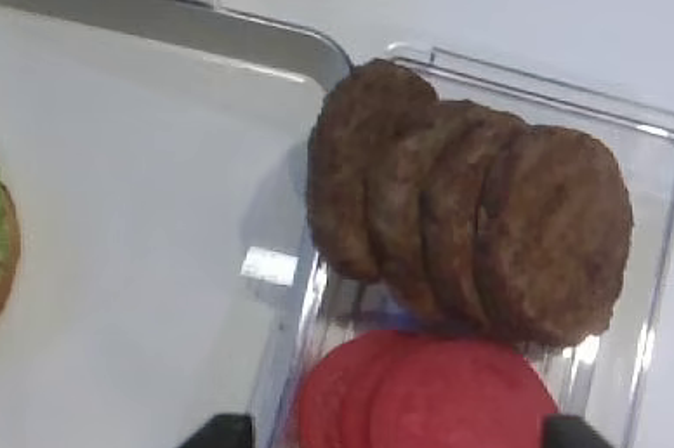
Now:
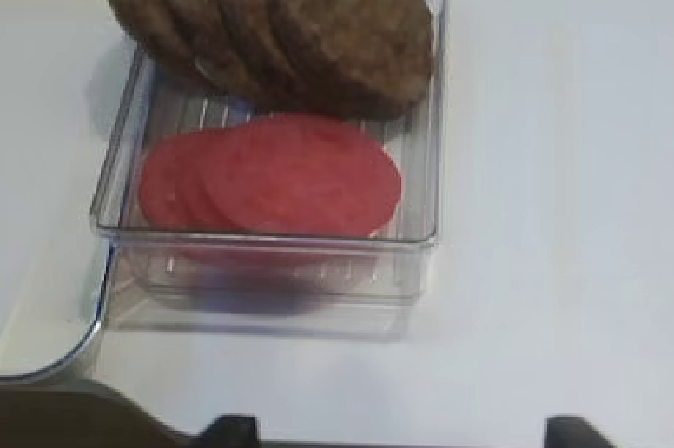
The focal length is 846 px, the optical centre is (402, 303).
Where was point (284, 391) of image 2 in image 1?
out of view
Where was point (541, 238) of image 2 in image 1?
out of view
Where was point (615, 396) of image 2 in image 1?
out of view
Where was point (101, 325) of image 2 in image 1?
out of view
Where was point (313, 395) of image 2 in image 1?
out of view
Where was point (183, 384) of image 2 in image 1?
out of view
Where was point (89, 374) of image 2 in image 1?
out of view
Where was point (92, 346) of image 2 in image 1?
out of view
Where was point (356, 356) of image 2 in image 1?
out of view
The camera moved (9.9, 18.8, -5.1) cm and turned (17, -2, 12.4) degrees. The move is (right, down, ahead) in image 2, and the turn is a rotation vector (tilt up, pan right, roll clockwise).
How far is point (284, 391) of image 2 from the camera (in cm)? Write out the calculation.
In image 1: out of view, so can't triangulate
Depth ≈ 33.5 cm
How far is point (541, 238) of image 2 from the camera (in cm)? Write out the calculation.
In image 1: out of view, so can't triangulate
Depth ≈ 37.1 cm
